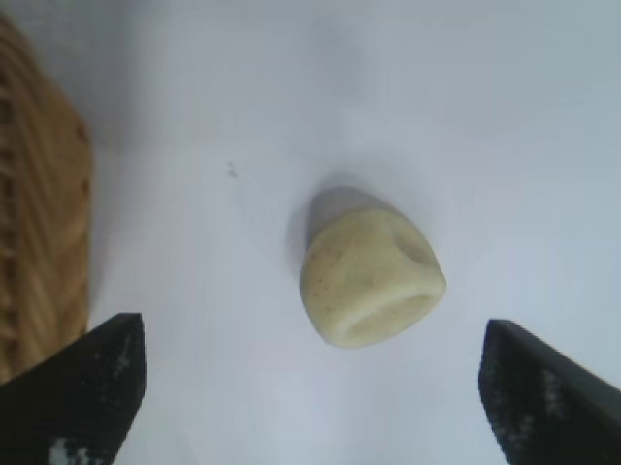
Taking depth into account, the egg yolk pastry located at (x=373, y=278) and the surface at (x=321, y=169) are 5.6 centimeters apart.
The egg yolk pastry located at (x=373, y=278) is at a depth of 19.9 centimeters.
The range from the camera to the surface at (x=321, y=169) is 22.4 centimeters.
